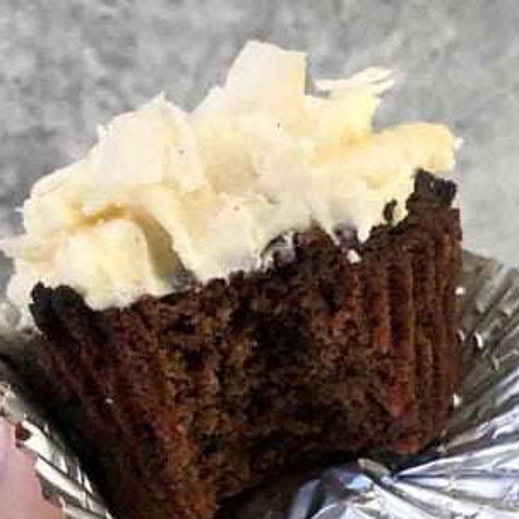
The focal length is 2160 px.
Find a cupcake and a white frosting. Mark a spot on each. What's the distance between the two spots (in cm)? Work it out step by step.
Cupcake: at (240, 290), depth ~ 31.9 cm
White frosting: at (220, 180), depth ~ 31.5 cm
Gap across the image ~ 1.6 cm
Depth gap = 31.9 - 31.5 = 0.4 cm
Total distance = sqrt(gap across the image**2 + depth gap**2) = sqrt(1.6**2 + 0.4**2) = 1.6 cm
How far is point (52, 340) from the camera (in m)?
0.320
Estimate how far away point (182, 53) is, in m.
0.409
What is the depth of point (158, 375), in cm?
31.8
